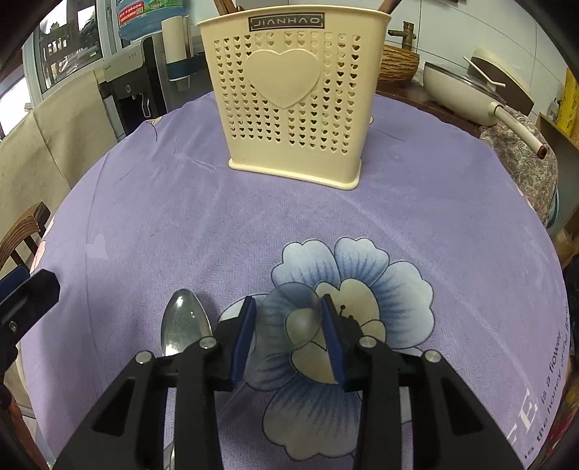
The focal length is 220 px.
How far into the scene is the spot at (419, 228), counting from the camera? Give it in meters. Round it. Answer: 0.16 meters, roughly.
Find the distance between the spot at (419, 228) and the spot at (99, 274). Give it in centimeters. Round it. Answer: Just about 28 centimeters.
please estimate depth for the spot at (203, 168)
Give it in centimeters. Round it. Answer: Somewhere near 22 centimeters.
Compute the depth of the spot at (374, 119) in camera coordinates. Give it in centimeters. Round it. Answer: Roughly 29 centimeters.
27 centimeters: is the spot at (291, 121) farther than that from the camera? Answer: No
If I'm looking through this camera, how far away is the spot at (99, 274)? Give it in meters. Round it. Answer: Close to 0.14 meters.
